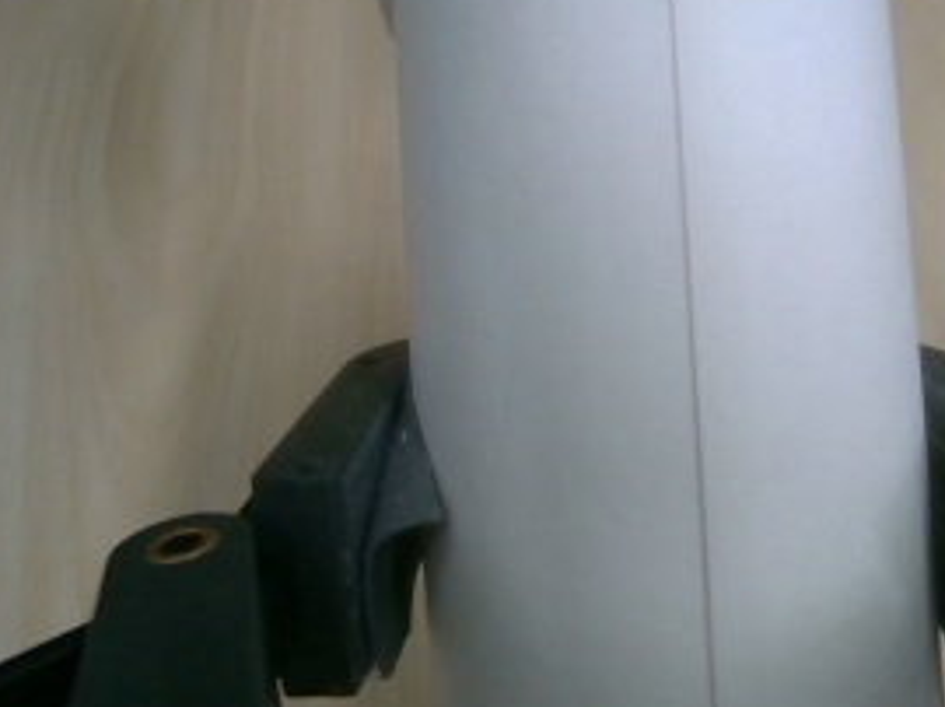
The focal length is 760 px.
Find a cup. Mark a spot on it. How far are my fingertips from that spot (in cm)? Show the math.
Where the fingertips would meet: pixel (643, 384), depth ≈ 11.2 cm
Cup: pixel (666, 355), depth ≈ 6.7 cm
Forward = object depth − fingertip depth = 6.7 − 11.2 = -4.5 cm
Right of the fingertips ≈ -0.1 cm
Down from the fingertips ≈ -0.5 cm
Total distance = √(forward² + right² + down²) = √((-4.5)² + (-0.1)² + (-0.5)²) = 4.5 cm
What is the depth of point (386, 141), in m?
0.19
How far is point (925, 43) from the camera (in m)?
0.32
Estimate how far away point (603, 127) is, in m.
0.07
